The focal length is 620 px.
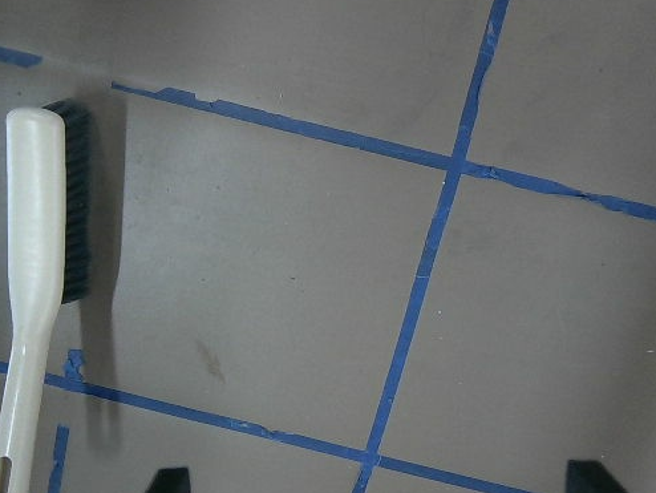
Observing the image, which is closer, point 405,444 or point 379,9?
point 379,9

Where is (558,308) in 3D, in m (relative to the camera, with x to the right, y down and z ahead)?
(0.173, 0.047, 0.463)

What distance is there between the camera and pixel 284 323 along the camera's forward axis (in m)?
0.474

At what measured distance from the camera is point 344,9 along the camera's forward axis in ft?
1.395

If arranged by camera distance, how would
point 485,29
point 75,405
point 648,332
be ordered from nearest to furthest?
point 485,29 < point 648,332 < point 75,405

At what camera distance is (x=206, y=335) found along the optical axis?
47.9 cm

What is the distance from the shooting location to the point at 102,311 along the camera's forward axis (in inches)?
18.81

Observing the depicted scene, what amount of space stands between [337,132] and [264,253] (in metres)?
0.104

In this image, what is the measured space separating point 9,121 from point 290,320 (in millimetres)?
236

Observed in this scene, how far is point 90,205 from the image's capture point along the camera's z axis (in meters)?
0.461

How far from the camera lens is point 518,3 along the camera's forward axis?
420 millimetres

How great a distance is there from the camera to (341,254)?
46.1 centimetres

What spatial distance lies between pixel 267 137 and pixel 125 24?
12.5 cm

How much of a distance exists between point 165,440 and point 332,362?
15.3cm

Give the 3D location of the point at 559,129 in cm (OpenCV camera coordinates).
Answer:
(16.3, -8.2, 43.6)

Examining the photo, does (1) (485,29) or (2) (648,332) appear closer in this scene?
(1) (485,29)

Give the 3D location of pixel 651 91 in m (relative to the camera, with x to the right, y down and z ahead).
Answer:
(0.224, -0.107, 0.428)

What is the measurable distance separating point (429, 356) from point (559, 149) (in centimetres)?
18.0

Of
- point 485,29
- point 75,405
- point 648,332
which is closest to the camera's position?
point 485,29

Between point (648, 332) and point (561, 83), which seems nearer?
point (561, 83)

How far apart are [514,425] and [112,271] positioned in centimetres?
33.5

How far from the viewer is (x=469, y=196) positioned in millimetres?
448

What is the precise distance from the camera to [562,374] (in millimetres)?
473
